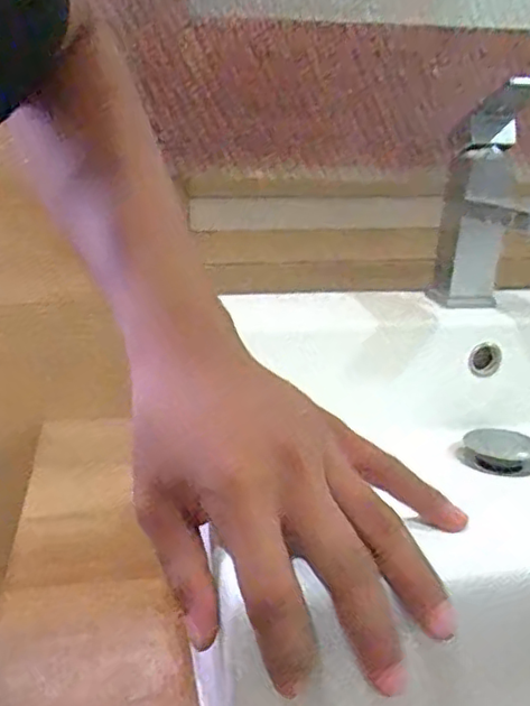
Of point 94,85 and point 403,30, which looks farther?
point 403,30

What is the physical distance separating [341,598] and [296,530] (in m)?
0.028

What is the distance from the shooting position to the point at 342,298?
65.6 centimetres

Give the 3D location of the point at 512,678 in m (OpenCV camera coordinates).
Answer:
(0.099, 0.130, 0.266)

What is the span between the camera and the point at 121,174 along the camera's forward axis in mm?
337

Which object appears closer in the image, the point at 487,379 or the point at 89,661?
the point at 89,661

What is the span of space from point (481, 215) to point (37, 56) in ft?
1.312

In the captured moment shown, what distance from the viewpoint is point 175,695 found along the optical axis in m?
0.372

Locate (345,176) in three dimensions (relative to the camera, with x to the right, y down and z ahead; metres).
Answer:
(0.078, -0.168, 0.696)

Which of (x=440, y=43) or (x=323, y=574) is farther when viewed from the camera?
(x=440, y=43)

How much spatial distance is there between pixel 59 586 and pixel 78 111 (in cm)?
30.3

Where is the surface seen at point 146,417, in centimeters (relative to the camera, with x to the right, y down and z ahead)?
(-4.6, 2.5, 26.7)

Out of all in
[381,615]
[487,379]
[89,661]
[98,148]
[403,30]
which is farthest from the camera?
[403,30]

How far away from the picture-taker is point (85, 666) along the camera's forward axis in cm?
39.0

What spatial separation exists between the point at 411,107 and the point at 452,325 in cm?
24.0

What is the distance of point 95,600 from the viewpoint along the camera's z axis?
0.446 metres

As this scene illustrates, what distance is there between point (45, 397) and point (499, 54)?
0.565 metres

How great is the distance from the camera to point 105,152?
336 millimetres

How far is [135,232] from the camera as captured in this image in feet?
1.059

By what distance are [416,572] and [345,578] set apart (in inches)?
0.95

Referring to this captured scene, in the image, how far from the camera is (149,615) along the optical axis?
0.434 metres

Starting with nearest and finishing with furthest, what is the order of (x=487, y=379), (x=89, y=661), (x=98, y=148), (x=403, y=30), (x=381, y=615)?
(x=381, y=615), (x=98, y=148), (x=89, y=661), (x=487, y=379), (x=403, y=30)

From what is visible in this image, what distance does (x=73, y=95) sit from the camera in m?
0.334
